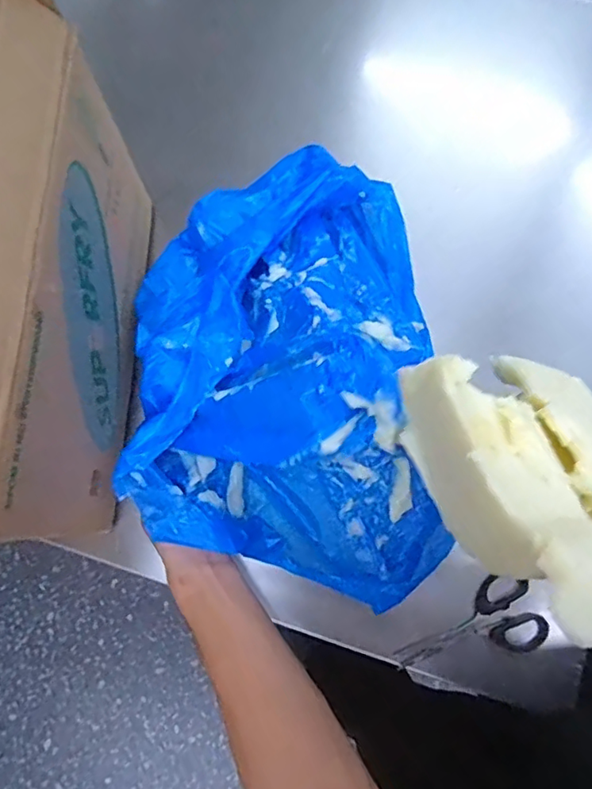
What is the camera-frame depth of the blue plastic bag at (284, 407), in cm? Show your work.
Edge pixels: (309, 147), (309, 580)
Real span across the view ≈ 38.0 cm
Span in pixels = 580 − 147 = 433 px
Focal length ≈ 550 px
Distance from the camera = focal length × real span / span in pixels = 550 × 38.0 / 433 = 48.3 cm
